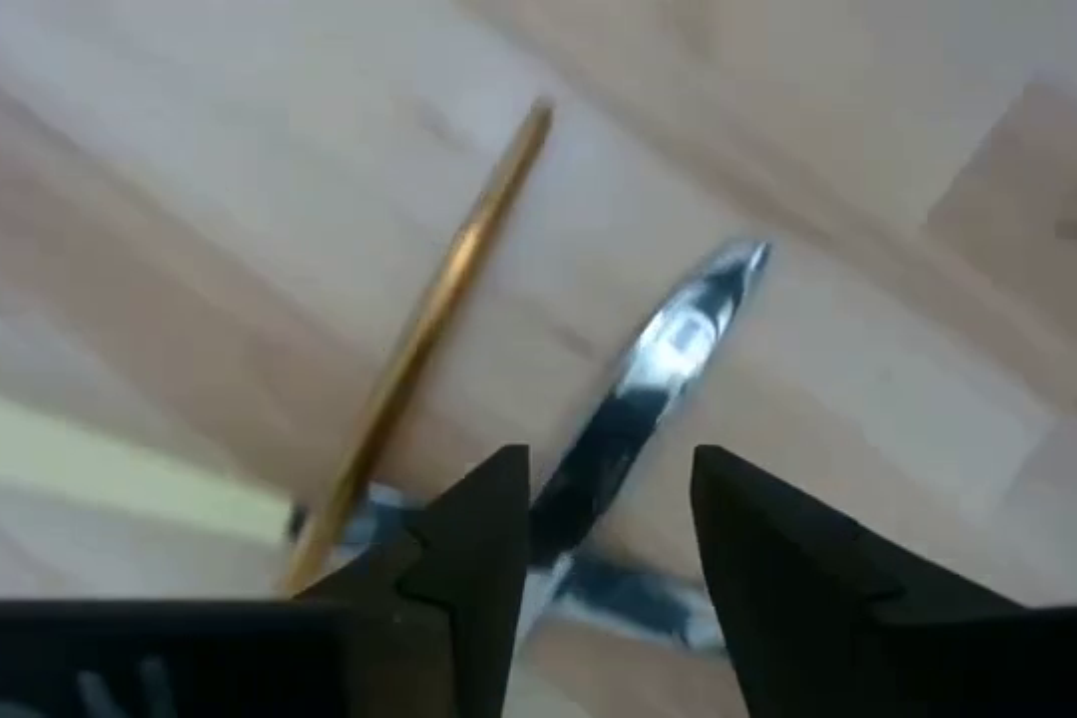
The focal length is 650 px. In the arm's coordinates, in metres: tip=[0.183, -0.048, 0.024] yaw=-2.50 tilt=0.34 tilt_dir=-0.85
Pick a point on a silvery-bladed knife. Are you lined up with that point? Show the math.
Silvery-bladed knife: at (649, 379)
Spot straight below the gripper: (608, 440)
Offset right in the picture: about 0.009 m
Offset up in the picture: about 0.013 m
Picture right, in the arm's axes = (cos(yaw), sin(yaw)) = (cos(-2.50), sin(-2.50)) = (-0.801, -0.598)
Picture up, in the arm's axes = (-sin(yaw), cos(yaw)) = (0.598, -0.801)
Move = offset right * picture right + offset up * picture up = 0.009 * (-0.801, -0.598) + 0.013 * (0.598, -0.801) = (0.001, -0.016) m
Goal = tip + move = (0.183, -0.048) + (0.001, -0.016) = (0.184, -0.064) m
Distance to move = sqrt(0.001^2 + (-0.016)^2) = 0.016 m
Lined up (within 0.02 m)? 0.016 < 0.02, so yes
